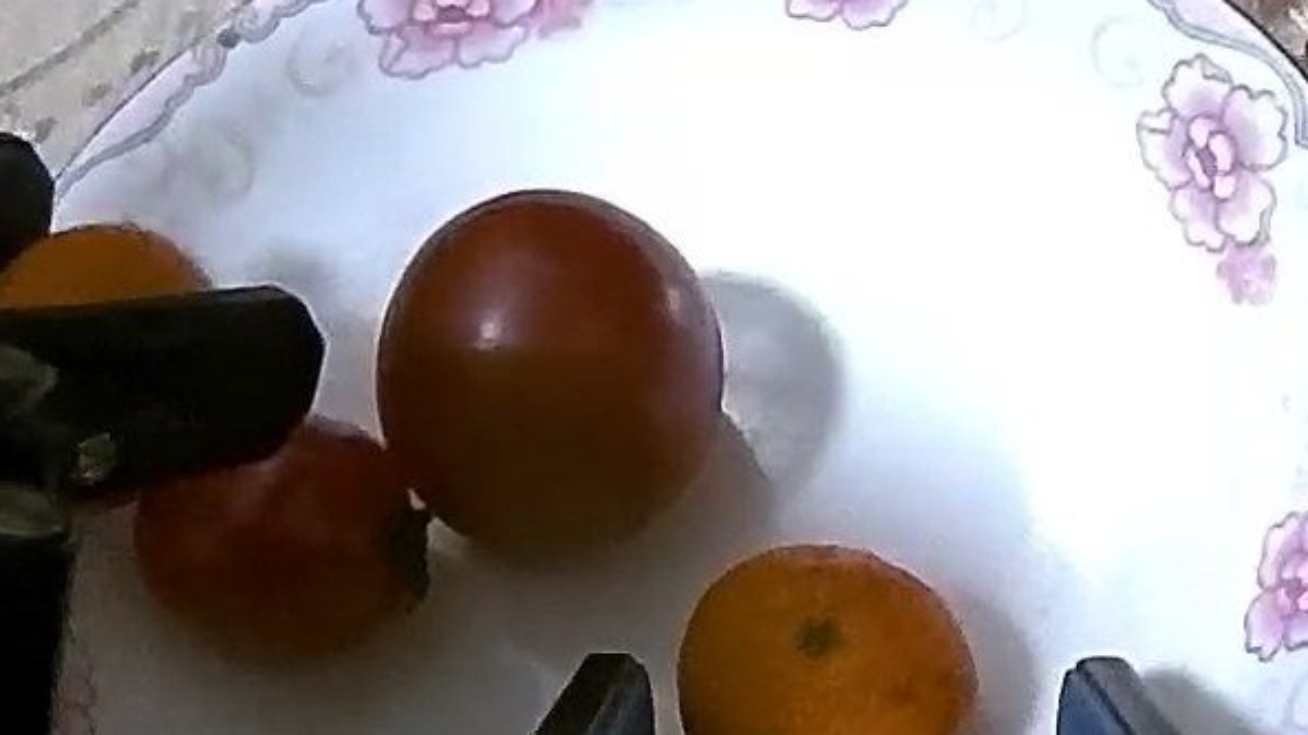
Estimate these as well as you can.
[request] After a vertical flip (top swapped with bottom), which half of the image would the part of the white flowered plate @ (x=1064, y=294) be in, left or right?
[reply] right
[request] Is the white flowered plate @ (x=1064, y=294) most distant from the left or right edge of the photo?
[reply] left
